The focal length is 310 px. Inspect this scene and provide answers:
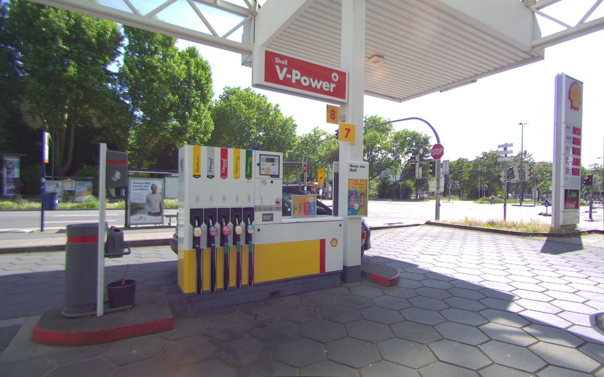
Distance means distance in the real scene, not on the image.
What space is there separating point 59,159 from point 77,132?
16.0 ft

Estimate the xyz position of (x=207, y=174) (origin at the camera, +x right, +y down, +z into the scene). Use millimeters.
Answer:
(-1166, -187, 3743)

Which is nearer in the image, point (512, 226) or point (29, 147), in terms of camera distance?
point (512, 226)

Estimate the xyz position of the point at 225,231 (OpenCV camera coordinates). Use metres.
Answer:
(-0.98, 0.49, 3.85)

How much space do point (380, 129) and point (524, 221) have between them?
198 feet

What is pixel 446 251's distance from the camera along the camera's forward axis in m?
7.63

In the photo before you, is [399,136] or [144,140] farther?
[399,136]

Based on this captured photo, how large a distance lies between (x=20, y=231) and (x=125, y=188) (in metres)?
3.42

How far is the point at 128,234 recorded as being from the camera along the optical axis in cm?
1003

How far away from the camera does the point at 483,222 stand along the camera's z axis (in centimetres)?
1252

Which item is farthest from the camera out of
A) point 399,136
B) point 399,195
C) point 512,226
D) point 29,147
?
point 399,136

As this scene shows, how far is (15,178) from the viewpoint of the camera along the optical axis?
3104cm

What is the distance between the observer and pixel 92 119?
1594 inches

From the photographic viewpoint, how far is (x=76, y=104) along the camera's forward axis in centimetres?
3396

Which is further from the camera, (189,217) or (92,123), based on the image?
(92,123)

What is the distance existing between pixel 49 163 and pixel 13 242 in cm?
3834

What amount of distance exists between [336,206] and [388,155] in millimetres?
69015

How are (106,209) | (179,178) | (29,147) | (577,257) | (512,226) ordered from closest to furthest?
1. (179,178)
2. (577,257)
3. (512,226)
4. (106,209)
5. (29,147)

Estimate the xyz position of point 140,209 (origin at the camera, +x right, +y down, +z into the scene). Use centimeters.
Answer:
(-669, 73, 1266)

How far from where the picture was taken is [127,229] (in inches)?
443

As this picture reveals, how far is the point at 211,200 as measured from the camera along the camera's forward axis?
148 inches

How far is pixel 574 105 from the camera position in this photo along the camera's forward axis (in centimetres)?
1278

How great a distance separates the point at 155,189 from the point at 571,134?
17.4 metres
